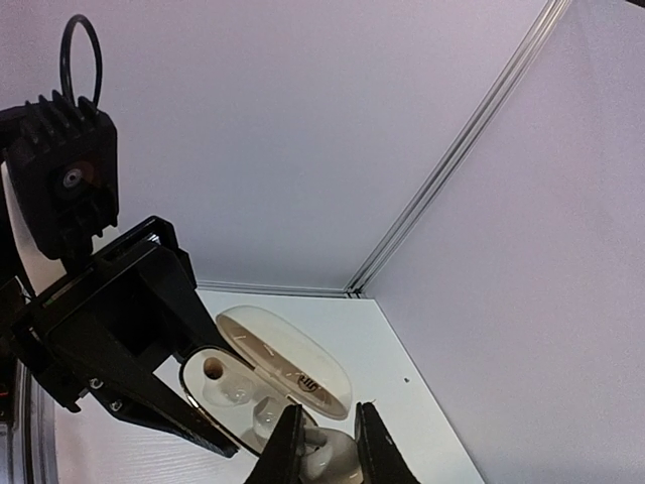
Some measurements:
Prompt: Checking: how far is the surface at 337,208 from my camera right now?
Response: 0.698 m

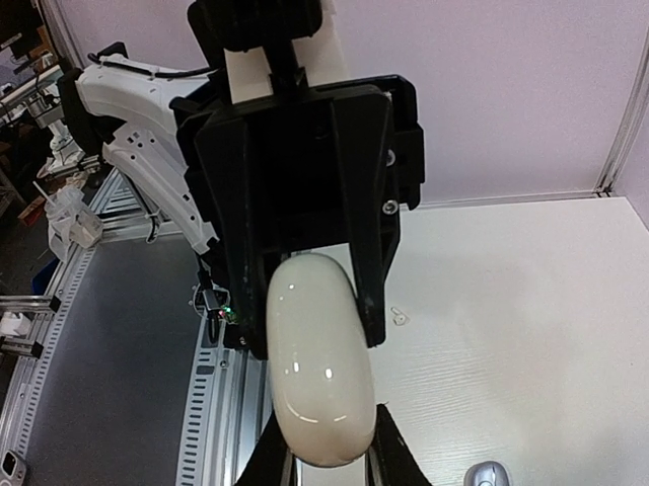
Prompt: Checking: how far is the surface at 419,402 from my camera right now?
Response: 0.399 m

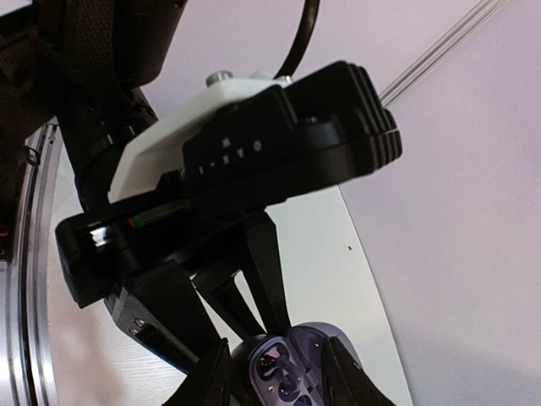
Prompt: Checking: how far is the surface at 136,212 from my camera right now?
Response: 0.097 m

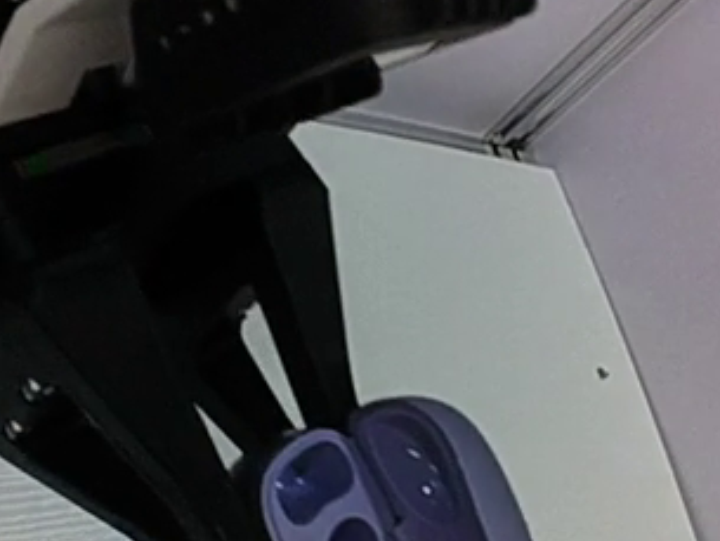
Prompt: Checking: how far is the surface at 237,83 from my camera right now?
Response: 0.100 m

